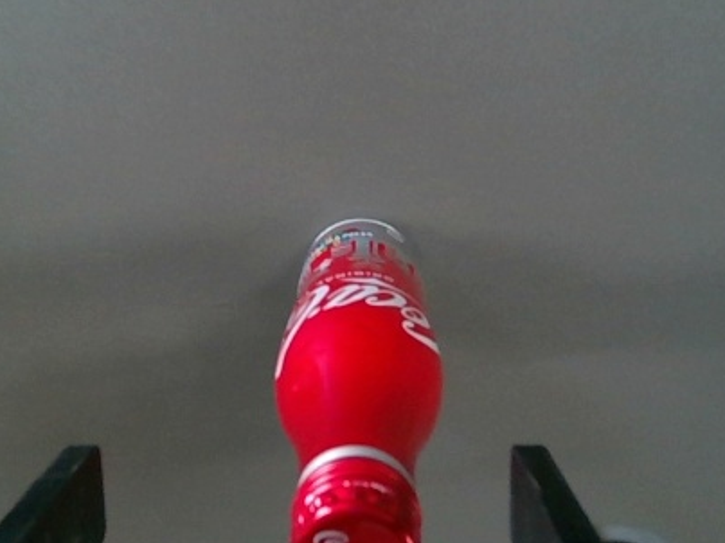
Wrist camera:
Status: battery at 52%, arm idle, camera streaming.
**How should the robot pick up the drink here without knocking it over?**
Grip it gently but firmly around the body.

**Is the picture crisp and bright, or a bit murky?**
It's a bit murky, with dim lighting, some grain and slight softness.

**Identify the one closer to the camera: the bottle near (360, 382) or the surface at (468, 2).**
The bottle near (360, 382).

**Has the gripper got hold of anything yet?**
No, its two dark fingers are open and don't appear to be touching anything.

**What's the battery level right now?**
The battery is at 52%.

